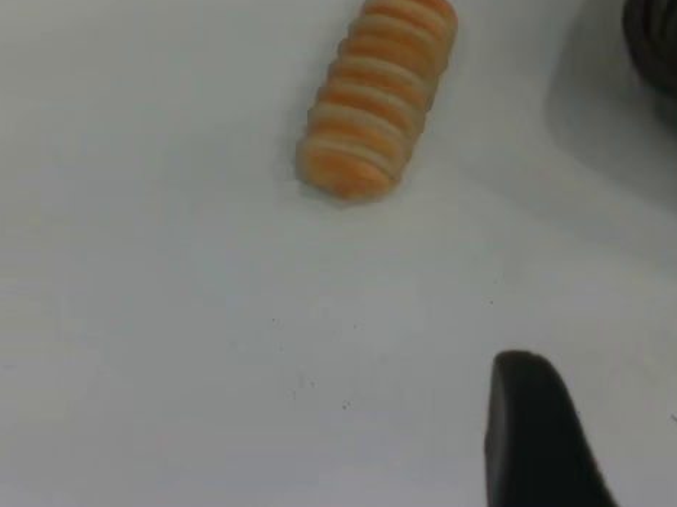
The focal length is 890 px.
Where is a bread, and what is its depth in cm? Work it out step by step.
Location: (377, 89)
Opposite edges: (328, 69), (428, 112)
Size in the image = sqrt((428 - 328)^2 + (112 - 69)^2) = 109 px
Real size ≈ 6.4 cm
Depth = focal length * real size / size in the image = 890 * 6.4 / 109 = 52.3 cm
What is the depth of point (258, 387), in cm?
47.2
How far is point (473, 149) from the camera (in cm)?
53.9
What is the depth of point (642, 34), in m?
0.483
